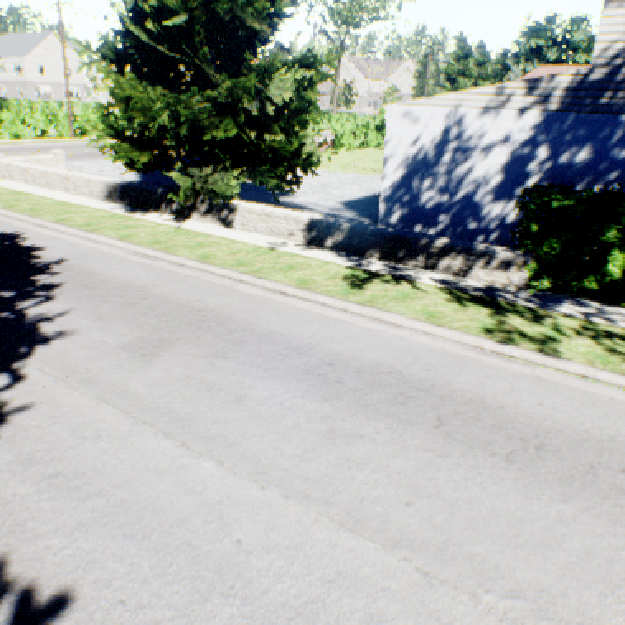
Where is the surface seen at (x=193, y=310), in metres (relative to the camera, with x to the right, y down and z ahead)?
(-2.03, -0.05, 9.10)

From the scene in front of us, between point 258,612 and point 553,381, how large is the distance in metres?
5.14

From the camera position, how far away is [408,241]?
37.9 feet

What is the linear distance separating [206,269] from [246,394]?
5.03m

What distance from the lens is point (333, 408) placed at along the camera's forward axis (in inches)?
254

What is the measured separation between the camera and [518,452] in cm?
578

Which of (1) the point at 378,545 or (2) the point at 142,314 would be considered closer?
(1) the point at 378,545

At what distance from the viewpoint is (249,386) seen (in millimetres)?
6829

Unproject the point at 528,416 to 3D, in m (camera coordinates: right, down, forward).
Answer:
(2.62, 1.24, 6.46)

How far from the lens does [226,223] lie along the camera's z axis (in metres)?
14.4

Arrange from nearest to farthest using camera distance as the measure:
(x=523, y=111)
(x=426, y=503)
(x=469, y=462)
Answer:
(x=426, y=503) < (x=469, y=462) < (x=523, y=111)

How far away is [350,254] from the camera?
40.7ft

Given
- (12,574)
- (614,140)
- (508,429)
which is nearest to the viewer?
(12,574)

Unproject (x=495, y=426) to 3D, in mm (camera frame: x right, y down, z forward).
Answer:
(2142, 1308, 6228)

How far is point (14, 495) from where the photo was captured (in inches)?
193

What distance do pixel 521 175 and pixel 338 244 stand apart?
5047 millimetres

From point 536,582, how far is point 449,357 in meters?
3.91

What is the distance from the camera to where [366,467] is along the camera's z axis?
546cm

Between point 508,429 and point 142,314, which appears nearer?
point 508,429

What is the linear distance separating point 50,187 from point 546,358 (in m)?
17.6

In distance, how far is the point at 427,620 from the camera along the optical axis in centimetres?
393

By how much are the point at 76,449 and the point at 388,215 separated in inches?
465

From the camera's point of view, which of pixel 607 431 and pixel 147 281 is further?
pixel 147 281
